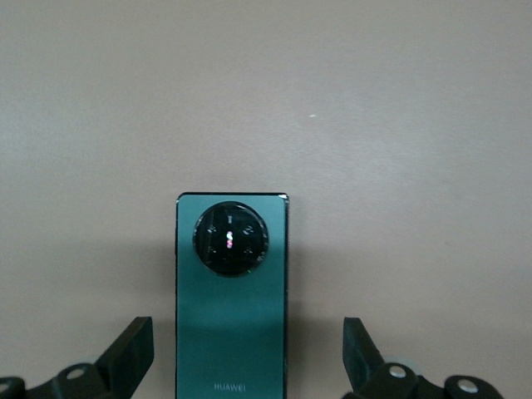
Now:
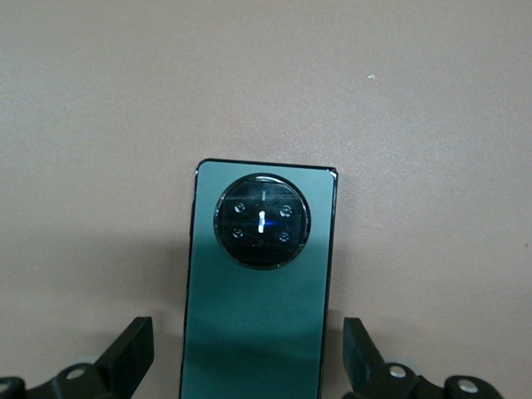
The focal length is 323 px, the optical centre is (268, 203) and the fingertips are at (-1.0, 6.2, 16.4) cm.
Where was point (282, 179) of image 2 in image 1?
[243, 205]
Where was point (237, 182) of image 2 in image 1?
[209, 210]
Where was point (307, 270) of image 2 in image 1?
[268, 275]
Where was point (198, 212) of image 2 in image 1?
[180, 235]
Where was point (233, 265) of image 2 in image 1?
[210, 274]
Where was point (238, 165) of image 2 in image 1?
[209, 196]
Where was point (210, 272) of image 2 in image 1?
[193, 280]
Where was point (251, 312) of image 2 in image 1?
[227, 311]
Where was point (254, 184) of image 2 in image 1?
[222, 210]
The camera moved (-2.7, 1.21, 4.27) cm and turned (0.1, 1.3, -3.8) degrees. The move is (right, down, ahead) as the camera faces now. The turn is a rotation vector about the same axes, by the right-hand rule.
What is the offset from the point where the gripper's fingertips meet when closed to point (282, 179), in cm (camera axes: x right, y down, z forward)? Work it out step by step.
Same point in image 1: (243, 205)
Lens distortion: small
With the camera's turn undone = (243, 205) rotated by (-0.1, -1.3, 3.8) degrees = (236, 204)
Shift in x = 236 − 282 = -46 px
Pixels from centre = 236 − 268 = -32 px
Depth = (focal length × move right − pixels from centre × move ahead) ÷ shift = (323 × (-2.7) − (-32) × 4.27) ÷ (-46) = (-872.1 − (-136.64)) ÷ (-46) = -735.46 ÷ (-46) = 16.0 cm
Right of the camera = (x − centre x) × depth ÷ focal length = (282 − 268) × 16.0 ÷ 323 = 0.7 cm
Down from the camera = (y − centre y) × depth ÷ focal length = (179 − 203) × 16.0 ÷ 323 = -1.2 cm
From the fingertips = (right, down, depth) − fingertips = (0.7, -1.2, 16.0) − (-1.0, 6.2, 16.4) = (1.7, -7.4, -0.4) cm
Between the fingers? no
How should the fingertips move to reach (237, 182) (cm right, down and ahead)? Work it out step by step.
Same point in image 1: (209, 210)
Lens distortion: small
With the camera's turn undone = (209, 210) rotated by (-0.1, -1.3, 3.8) degrees = (201, 206)
Shift in x = 201 − 237 = -36 px
Pixels from centre = 201 − 268 = -67 px
Depth = (focal length × move right − pixels from centre × move ahead) ÷ shift = (323 × (-2.7) − (-67) × 4.27) ÷ (-36) = (-872.1 − (-286.09)) ÷ (-36) = -586.01 ÷ (-36) = 16.3 cm
Right of the camera = (x − centre x) × depth ÷ focal length = (237 − 268) × 16.3 ÷ 323 = -1.6 cm
Down from the camera = (y − centre y) × depth ÷ focal length = (182 − 203) × 16.3 ÷ 323 = -1.1 cm
From the fingertips = (right, down, depth) − fingertips = (-1.6, -1.1, 16.3) − (-1.0, 6.2, 16.4) = (-0.6, -7.3, -0.1) cm
Between the fingers? no
